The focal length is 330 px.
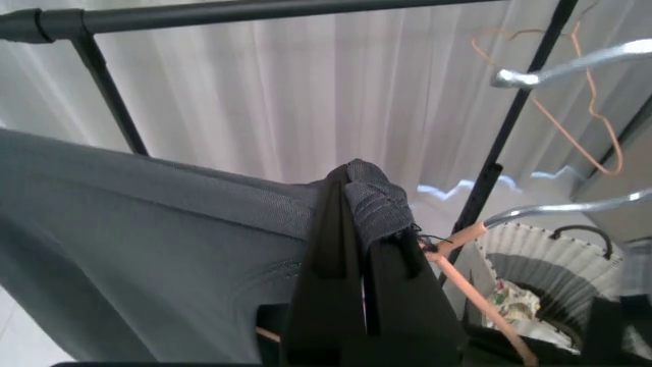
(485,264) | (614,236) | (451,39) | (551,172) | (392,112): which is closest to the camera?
(485,264)

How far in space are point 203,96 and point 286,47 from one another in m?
0.322

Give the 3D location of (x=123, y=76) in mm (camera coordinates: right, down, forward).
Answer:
(-604, -325, 986)

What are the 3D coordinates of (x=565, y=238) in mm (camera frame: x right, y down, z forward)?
(696, 153, 948)

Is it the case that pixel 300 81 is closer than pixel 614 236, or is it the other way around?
pixel 300 81

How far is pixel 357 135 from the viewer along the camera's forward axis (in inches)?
52.97

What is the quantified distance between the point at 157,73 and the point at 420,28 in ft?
2.743

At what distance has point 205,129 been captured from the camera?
1196mm

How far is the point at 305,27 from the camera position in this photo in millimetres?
1000

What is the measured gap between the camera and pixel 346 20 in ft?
3.285

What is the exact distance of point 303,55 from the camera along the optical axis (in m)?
1.066

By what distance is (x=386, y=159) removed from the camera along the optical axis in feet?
4.654

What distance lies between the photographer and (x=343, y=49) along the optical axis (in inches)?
42.17

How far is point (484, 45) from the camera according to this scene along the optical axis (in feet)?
3.727

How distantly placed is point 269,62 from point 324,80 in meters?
0.197

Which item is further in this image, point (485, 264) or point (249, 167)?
point (249, 167)

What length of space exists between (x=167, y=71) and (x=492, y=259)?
3.979 ft

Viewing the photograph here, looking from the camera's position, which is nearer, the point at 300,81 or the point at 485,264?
the point at 485,264

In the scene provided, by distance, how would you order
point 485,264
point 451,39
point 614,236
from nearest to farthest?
point 485,264 < point 451,39 < point 614,236

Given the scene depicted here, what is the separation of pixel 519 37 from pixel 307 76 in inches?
29.55

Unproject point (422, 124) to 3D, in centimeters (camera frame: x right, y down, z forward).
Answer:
(38.8, -23.9, 131.6)

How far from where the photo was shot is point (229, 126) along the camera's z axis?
1199mm

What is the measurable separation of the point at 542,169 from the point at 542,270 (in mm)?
864
